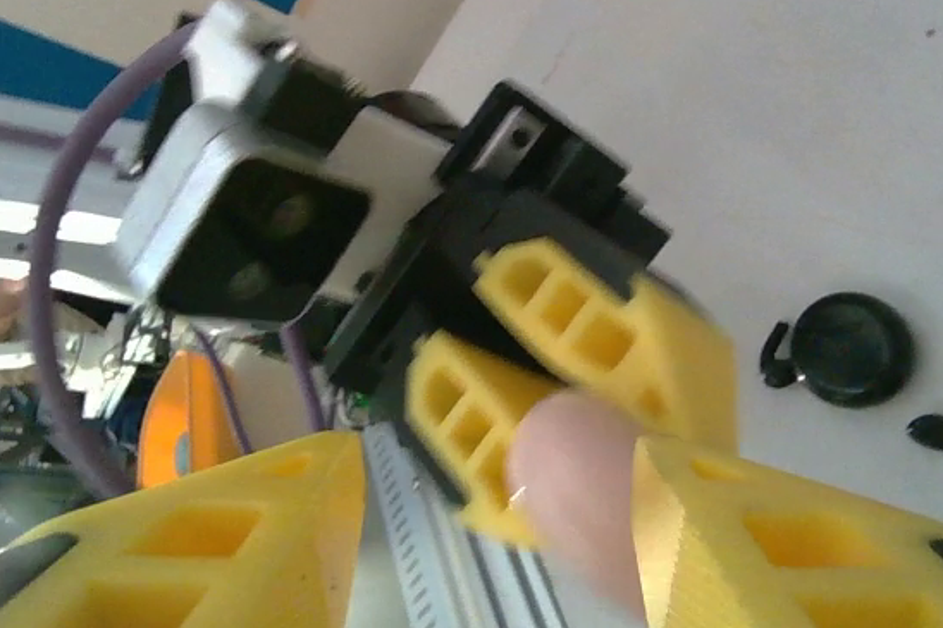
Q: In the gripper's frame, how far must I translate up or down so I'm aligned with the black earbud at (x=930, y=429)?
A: Down by 11.3cm.
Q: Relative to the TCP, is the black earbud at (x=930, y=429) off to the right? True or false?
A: True.
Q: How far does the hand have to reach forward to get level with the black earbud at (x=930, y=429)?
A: About 12.5cm.
